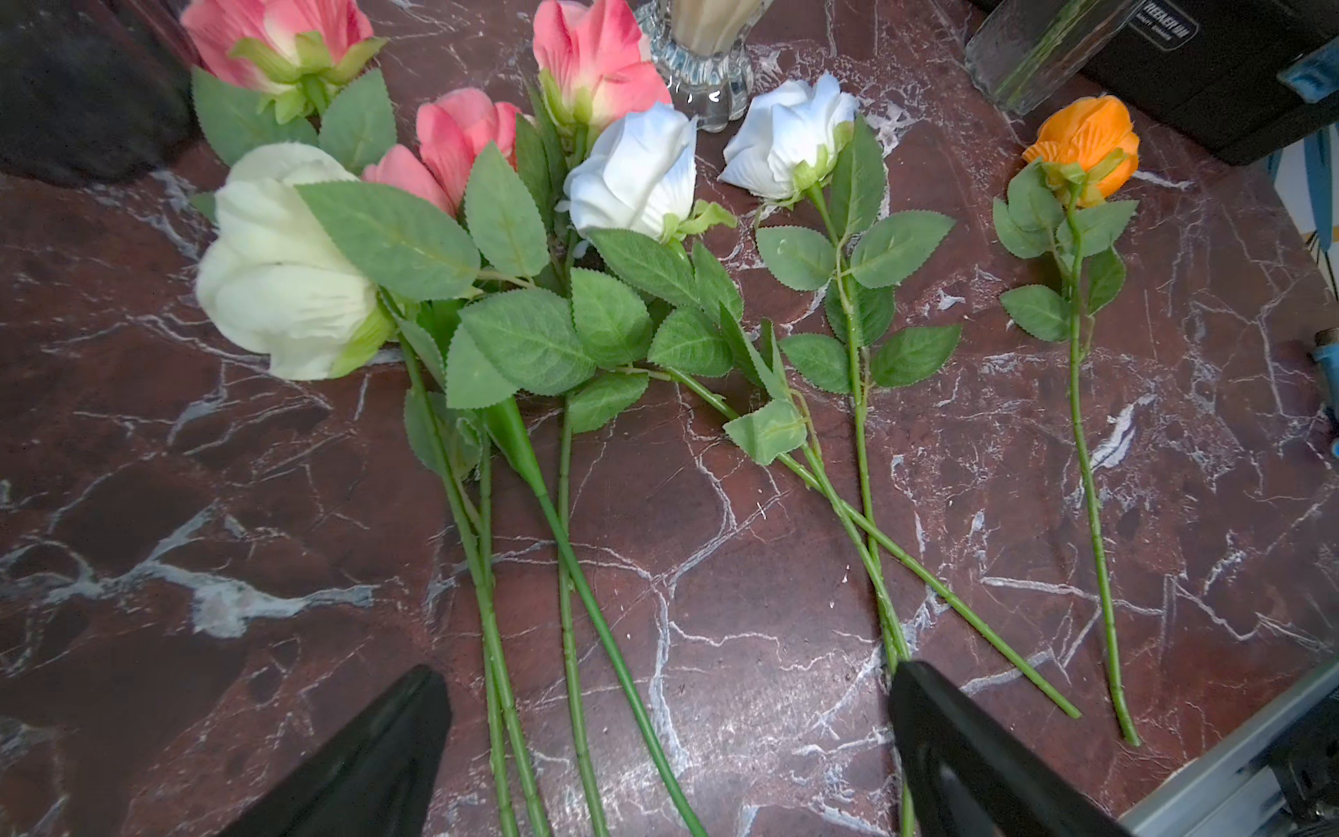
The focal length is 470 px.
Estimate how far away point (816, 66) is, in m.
0.353
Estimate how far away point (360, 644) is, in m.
0.202
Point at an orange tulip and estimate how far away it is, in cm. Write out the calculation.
Pixel: (1081, 137)
Opposite edges: (1053, 114), (1129, 177)
Size in pixels = sqrt((1129 - 1053)^2 + (177 - 114)^2) = 99 px
True size ≈ 7.1 cm
Depth = focal length * true size / size in pixels = 470 * 7.1 / 99 = 33.7 cm
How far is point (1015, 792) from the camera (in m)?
0.063
